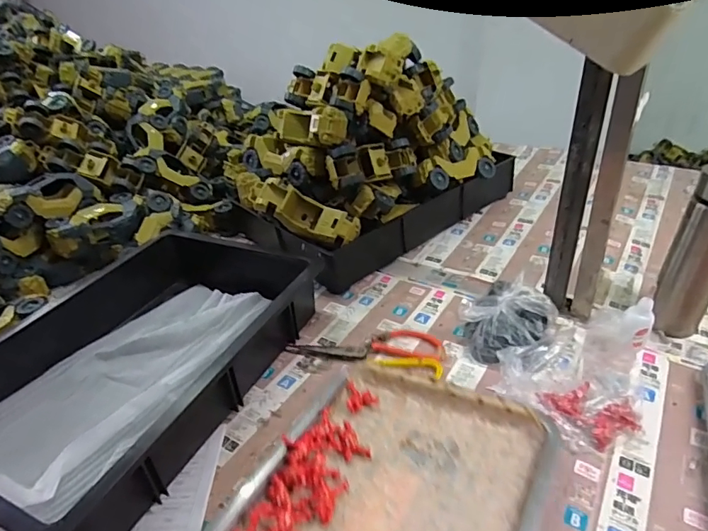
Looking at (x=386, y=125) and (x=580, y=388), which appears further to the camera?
(x=386, y=125)

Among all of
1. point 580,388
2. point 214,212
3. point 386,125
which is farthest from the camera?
point 214,212

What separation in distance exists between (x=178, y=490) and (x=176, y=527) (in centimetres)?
3.7

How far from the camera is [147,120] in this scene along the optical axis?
1.075 metres

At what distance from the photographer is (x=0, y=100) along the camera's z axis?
1017 mm

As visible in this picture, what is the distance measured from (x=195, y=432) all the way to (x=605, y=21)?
0.550m

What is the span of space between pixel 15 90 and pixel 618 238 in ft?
3.968

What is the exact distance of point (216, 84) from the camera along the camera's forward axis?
4.500 feet

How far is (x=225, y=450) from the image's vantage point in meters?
0.537

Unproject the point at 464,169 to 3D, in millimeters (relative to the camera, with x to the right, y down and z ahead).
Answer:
(193, -167, 854)

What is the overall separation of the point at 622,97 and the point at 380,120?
0.358 metres

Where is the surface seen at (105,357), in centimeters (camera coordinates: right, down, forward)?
(-34.2, 12.6, 66.7)

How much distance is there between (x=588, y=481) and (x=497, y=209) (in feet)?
1.863

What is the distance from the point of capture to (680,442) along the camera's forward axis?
506 mm

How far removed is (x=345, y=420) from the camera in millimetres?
540

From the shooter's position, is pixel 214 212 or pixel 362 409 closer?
pixel 362 409

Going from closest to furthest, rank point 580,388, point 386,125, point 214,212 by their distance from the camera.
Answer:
point 580,388, point 386,125, point 214,212

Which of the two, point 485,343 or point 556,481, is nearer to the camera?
point 556,481

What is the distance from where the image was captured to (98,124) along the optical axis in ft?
3.257

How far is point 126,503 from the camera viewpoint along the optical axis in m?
0.454

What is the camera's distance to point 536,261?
78.1 centimetres

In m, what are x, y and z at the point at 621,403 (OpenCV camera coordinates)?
(0.287, 0.148, 0.527)

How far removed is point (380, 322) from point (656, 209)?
22.45 inches
